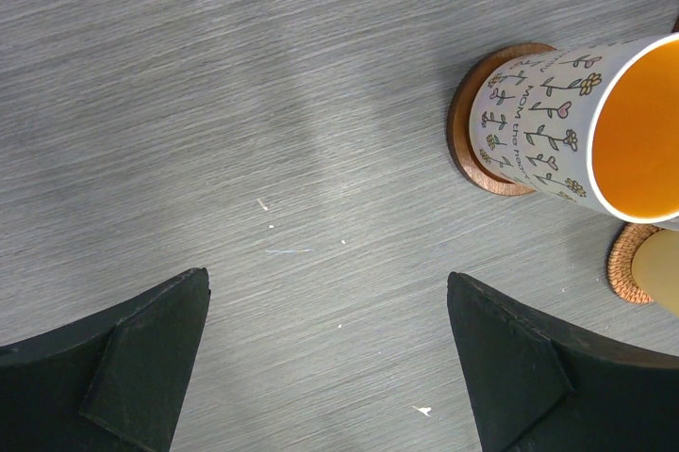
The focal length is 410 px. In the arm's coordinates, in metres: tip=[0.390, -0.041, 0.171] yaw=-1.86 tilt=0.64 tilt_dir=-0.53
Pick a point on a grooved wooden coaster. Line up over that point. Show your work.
Grooved wooden coaster: pixel (479, 176)
Spot straight below the gripper: (293, 199)
Gap right in the image ≈ 0.139 m
Gap up in the image ≈ 0.014 m
Image right, in the arm's axes = (cos(yaw), sin(yaw)) = (cos(-1.86), sin(-1.86)) = (-0.285, -0.958)
Image up, in the arm's axes = (-sin(yaw), cos(yaw)) = (0.958, -0.285)
Move = gap right · image right + gap up · image up = 0.139 · (-0.285, -0.958) + 0.014 · (0.958, -0.285) = (-0.026, -0.137) m
Goal = tip + move = (0.390, -0.041) + (-0.026, -0.137) = (0.364, -0.178) m
Length of the move = √((-0.026)² + (-0.137)²) = 0.139 m
Lined up before the move (within 0.02 m)? 0.139 ≥ 0.02, so no
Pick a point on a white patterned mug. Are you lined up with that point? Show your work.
White patterned mug: pixel (654, 110)
Spot straight below the gripper: (293, 199)
Gap right in the image ≈ 0.194 m
Gap up in the image ≈ 0.061 m
Image right, in the arm's axes = (cos(yaw), sin(yaw)) = (cos(-1.86), sin(-1.86)) = (-0.285, -0.958)
Image up, in the arm's axes = (-sin(yaw), cos(yaw)) = (0.958, -0.285)
Move = gap right · image right + gap up · image up = 0.194 · (-0.285, -0.958) + 0.061 · (0.958, -0.285) = (0.003, -0.203) m
Goal = tip + move = (0.390, -0.041) + (0.003, -0.203) = (0.393, -0.244) m
Length of the move = √(0.003² + (-0.203)²) = 0.203 m
Lined up (within 0.02 m)? 0.203 ≥ 0.02, so no
